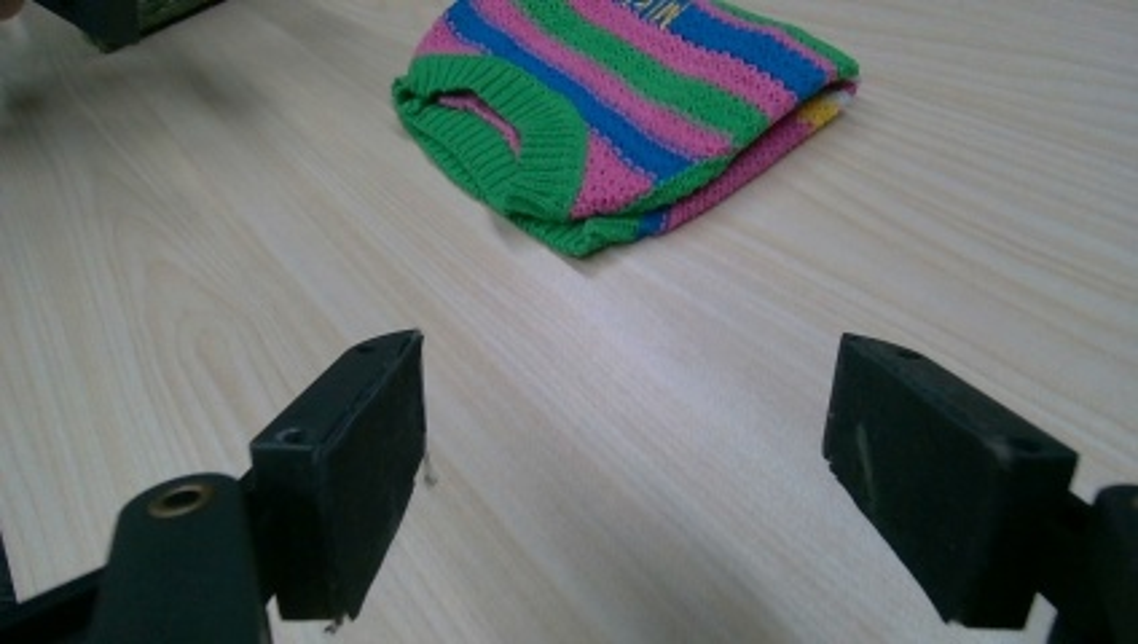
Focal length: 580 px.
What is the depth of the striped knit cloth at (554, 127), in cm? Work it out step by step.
True size ≈ 16.2 cm
Edges: (406, 127), (819, 127)
Size in pixels = 819 − 406 = 413 px
Distance from the camera = focal length × true size / size in pixels = 580 × 16.2 / 413 = 22.8 cm
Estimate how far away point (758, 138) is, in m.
0.201
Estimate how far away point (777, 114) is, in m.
0.193
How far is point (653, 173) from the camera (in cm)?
18.9
